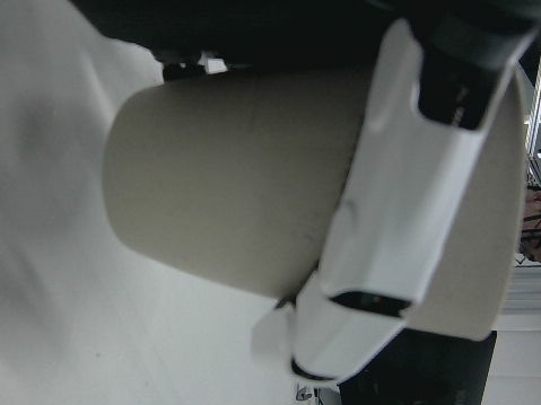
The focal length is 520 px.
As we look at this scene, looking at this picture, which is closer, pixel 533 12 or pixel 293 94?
pixel 533 12

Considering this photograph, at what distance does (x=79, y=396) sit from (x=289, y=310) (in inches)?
4.44

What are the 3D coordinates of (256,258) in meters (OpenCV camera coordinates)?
(-0.003, 0.012, 0.115)

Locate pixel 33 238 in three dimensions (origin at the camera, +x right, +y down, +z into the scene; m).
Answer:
(-0.074, 0.011, 0.161)

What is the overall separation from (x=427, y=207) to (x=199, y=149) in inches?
2.21

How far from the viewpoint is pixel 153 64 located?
0.260 metres

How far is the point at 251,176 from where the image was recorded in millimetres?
111

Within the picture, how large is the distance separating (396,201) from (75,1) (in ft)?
0.207

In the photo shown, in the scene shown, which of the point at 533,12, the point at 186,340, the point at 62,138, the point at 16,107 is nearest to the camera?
the point at 533,12

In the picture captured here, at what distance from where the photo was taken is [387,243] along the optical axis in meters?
0.083

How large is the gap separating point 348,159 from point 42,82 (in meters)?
0.116

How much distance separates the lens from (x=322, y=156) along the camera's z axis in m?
0.104

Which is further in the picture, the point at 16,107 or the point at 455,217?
the point at 16,107

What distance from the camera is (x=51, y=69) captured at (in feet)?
0.570

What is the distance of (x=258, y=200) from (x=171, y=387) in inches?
7.44

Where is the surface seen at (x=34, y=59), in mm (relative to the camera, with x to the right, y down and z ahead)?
(-76, -46, 165)

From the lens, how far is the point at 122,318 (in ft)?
0.716

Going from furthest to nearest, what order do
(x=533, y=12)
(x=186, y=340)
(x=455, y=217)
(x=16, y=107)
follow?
(x=186, y=340) → (x=16, y=107) → (x=455, y=217) → (x=533, y=12)

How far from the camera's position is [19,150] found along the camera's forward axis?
15.6cm

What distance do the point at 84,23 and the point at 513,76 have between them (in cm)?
16.1

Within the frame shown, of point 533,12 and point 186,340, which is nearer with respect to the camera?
point 533,12

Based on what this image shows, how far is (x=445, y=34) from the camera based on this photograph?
0.071 m

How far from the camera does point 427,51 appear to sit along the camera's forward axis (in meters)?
0.072
